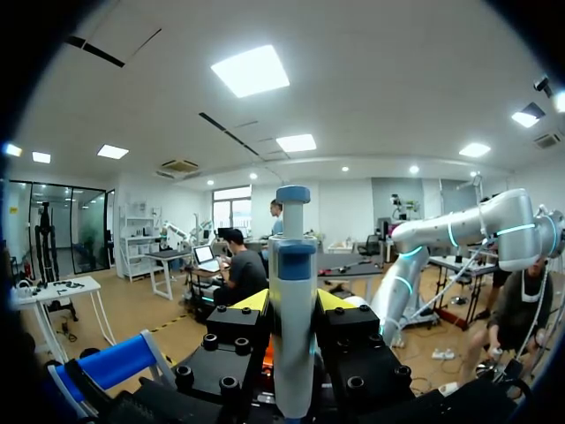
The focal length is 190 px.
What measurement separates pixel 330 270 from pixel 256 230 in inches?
157.12

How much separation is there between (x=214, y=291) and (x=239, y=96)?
233.7 centimetres

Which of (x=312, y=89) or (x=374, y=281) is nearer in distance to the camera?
(x=312, y=89)

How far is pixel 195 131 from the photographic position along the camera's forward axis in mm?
2279

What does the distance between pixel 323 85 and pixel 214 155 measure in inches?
101.72

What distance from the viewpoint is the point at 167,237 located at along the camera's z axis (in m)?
2.462

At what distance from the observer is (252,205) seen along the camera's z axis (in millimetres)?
5596

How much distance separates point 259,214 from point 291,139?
10.105 ft

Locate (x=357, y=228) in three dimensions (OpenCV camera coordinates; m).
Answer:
(1.850, 0.201, 5.114)

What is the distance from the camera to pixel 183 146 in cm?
267.1

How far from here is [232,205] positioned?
5676mm

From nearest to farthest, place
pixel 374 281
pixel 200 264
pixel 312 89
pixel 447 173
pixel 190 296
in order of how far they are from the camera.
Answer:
1. pixel 312 89
2. pixel 200 264
3. pixel 190 296
4. pixel 374 281
5. pixel 447 173

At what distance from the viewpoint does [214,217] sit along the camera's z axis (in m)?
5.814

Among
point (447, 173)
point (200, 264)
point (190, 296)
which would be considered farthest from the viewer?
point (447, 173)

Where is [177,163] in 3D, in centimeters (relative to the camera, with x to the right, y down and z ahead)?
(-250.8, -125.4, 340.4)

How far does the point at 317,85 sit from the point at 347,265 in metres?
2.003

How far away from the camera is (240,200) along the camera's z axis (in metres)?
5.643

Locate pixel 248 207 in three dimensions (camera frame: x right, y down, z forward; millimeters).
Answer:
(-1315, -428, 5584)

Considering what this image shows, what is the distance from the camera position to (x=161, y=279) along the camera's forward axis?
3389 mm

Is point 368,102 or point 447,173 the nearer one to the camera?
point 368,102

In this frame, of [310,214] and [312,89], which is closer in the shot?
[312,89]

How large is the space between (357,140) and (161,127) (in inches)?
124.86

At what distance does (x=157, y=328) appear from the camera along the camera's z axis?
1.570m
